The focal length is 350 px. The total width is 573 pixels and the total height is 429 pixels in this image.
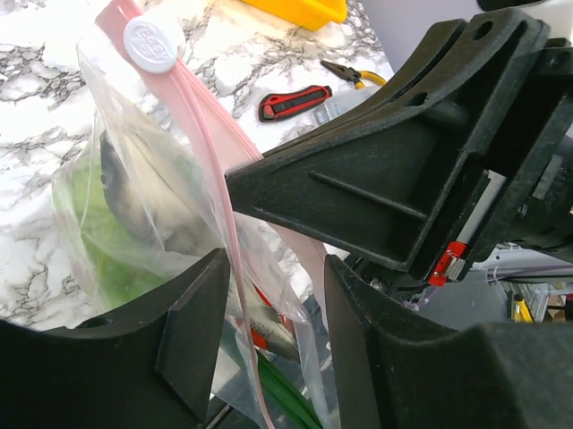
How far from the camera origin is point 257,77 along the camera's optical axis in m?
0.517

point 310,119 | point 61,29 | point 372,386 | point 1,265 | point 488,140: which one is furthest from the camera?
point 310,119

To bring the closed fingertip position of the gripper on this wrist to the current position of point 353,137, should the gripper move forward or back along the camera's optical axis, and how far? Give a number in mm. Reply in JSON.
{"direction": "back", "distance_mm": 20}

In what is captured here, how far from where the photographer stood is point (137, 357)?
2.39 inches

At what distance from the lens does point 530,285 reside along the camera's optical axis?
37.69 inches

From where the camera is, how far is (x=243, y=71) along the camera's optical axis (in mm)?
503

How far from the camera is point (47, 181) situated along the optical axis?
13.41 inches

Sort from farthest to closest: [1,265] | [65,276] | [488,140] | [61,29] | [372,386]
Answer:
[61,29]
[65,276]
[1,265]
[488,140]
[372,386]

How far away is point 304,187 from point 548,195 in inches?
3.88

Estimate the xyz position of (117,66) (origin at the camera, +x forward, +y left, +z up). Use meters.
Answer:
(0.398, 0.196, 0.175)

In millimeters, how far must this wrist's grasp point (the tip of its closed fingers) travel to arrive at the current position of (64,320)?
288

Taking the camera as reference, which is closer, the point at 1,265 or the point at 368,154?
the point at 368,154

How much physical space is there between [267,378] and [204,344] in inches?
14.73

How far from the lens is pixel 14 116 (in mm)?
333

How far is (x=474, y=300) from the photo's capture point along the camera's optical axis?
0.785 m

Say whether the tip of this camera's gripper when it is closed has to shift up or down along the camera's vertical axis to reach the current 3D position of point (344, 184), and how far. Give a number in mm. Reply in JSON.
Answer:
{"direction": "up", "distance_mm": 32}

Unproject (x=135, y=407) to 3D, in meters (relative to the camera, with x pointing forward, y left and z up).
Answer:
(0.066, 0.029, -0.036)

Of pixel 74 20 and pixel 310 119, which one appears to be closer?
pixel 74 20

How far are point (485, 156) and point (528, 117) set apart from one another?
0.062 ft

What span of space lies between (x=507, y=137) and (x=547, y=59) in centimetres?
2.7

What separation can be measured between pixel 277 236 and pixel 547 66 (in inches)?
15.69

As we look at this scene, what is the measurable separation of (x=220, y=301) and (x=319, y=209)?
0.170ft

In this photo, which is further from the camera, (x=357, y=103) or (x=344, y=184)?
(x=357, y=103)

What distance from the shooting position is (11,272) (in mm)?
314

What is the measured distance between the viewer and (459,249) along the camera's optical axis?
0.134 metres

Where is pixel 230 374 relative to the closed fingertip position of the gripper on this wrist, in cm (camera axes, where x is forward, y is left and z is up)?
(27.4, 6.4, -17.0)

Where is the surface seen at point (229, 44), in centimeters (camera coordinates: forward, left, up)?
(49.6, 8.4, 24.9)
